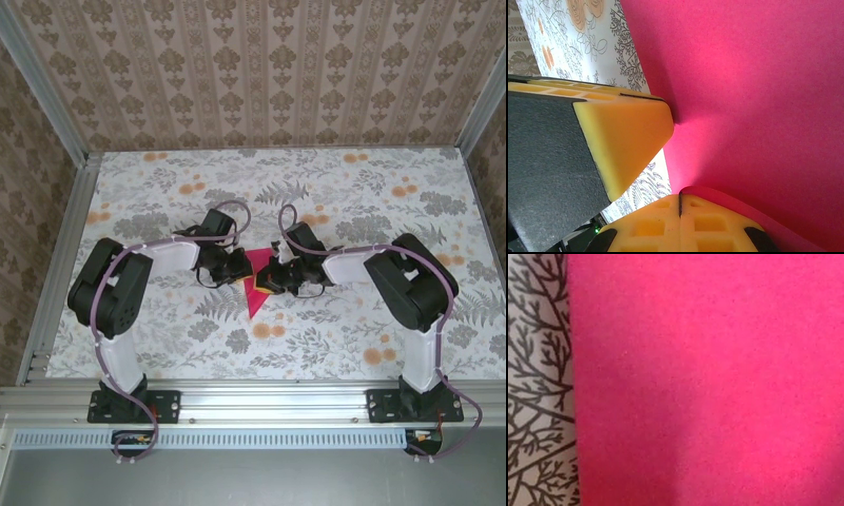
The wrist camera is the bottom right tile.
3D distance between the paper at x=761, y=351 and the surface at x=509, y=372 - 4 cm.
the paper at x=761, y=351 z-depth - 9 cm.
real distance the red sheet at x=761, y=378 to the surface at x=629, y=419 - 3 cm.
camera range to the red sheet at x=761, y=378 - 9 cm.
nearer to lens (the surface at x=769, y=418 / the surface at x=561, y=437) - The surface at x=561, y=437.
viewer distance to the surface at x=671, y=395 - 8 cm.
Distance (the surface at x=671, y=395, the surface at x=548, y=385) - 2 cm.
